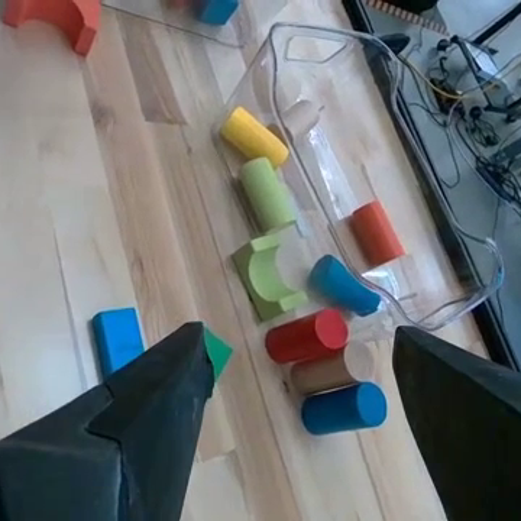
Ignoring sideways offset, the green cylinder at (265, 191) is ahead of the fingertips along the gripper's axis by 289 millimeters.
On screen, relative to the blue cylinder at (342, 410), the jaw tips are higher.
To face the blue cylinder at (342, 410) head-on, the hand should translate 46 millimeters right and 156 millimeters down.
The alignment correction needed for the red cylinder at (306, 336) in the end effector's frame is 20 millimeters right and 109 millimeters down.
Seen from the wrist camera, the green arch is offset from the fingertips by 6 millimeters left.
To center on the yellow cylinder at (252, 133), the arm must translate left.
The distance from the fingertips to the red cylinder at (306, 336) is 226 millimeters.
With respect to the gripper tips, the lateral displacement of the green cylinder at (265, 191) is 8 millimeters left.
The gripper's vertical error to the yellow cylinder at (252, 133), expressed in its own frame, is 19 millimeters up.
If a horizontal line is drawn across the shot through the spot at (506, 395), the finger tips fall above it.
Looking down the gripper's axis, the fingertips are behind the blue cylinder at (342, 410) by 176 millimeters.
